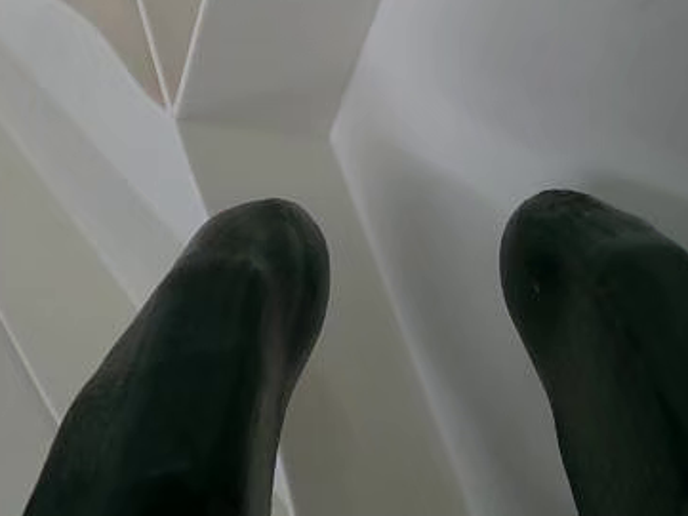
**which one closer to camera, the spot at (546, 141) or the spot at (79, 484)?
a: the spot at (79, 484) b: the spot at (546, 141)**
a

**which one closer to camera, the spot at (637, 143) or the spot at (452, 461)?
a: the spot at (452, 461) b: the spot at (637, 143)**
b

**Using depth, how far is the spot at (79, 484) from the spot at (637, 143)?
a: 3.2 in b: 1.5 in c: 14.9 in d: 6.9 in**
a

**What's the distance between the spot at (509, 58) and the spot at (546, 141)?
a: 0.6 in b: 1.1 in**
a

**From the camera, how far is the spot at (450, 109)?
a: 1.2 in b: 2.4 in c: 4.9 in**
c

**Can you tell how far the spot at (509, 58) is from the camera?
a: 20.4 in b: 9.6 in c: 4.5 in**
c

